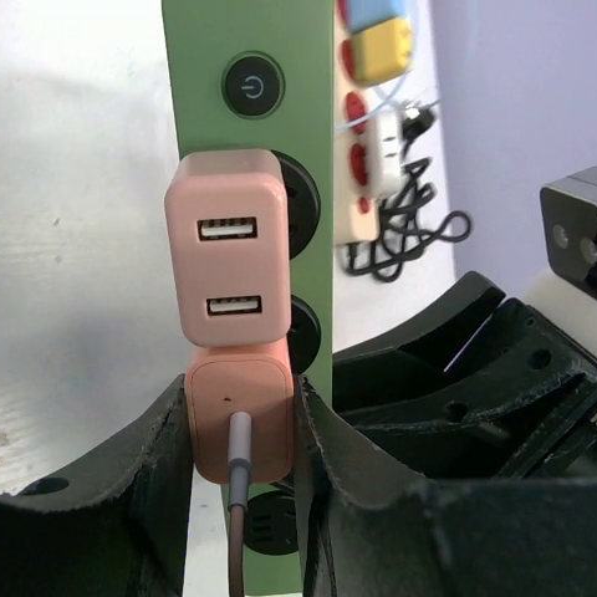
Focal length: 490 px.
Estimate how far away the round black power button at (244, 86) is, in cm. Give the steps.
Real span ~ 1.5 cm
Edge pixels: (223, 86), (281, 86)
Span in pixels = 281 - 223 = 58 px
Distance from the camera = focal length * real span / span in pixels = 490 * 1.5 / 58 = 12.7 cm
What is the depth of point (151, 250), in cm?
28.6
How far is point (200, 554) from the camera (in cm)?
30.4
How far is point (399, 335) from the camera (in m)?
0.216
